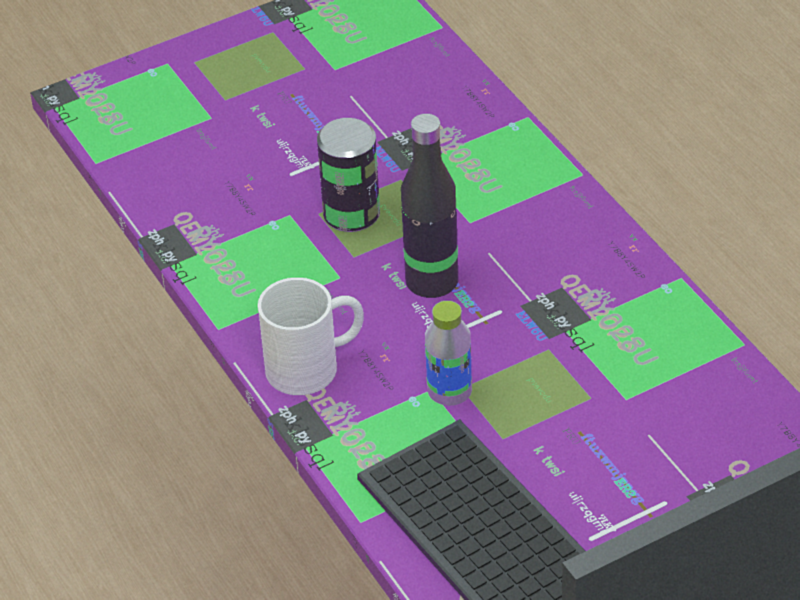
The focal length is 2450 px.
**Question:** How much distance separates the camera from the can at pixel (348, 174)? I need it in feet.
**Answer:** 9.0 feet

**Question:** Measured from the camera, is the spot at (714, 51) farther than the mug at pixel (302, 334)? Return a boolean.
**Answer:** true

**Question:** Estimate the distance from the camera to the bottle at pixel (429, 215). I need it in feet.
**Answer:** 8.7 feet

